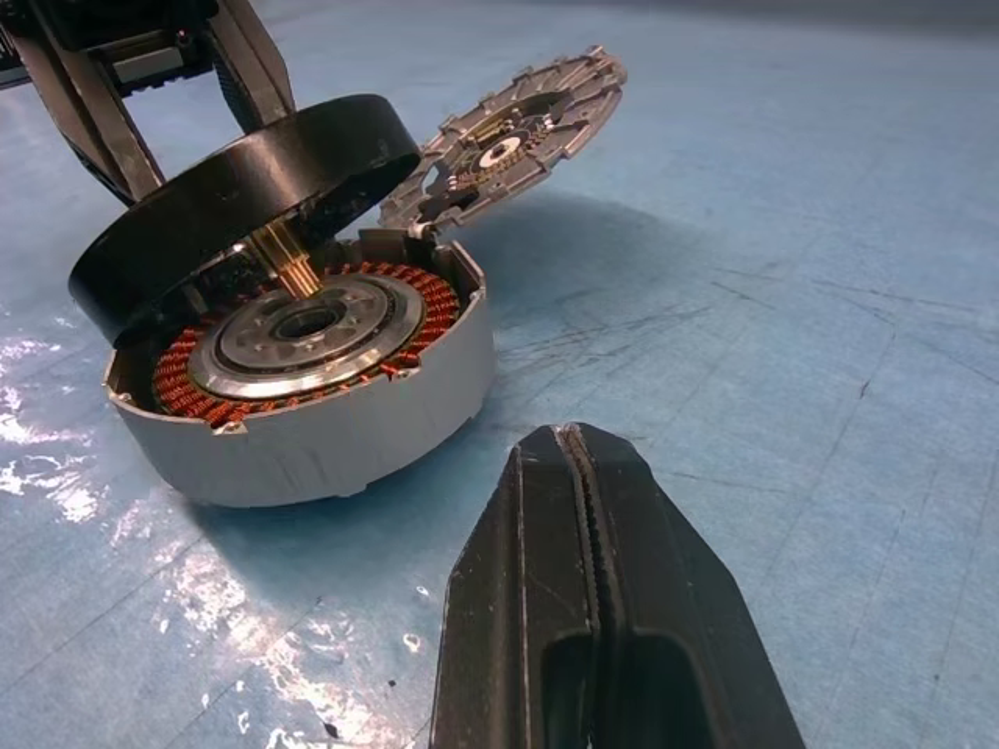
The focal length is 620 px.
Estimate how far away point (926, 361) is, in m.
0.177
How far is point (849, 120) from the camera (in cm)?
30.5
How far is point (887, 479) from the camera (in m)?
0.149
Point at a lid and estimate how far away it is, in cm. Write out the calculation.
Pixel: (494, 152)
Edges: (379, 221), (623, 69)
Size in the image = sqrt((623 - 379)**2 + (221 - 69)**2) = 287 px
Physical size ~ 8.8 cm
Depth = focal length * physical size / size in the image = 620 * 8.8 / 287 = 19.0 cm
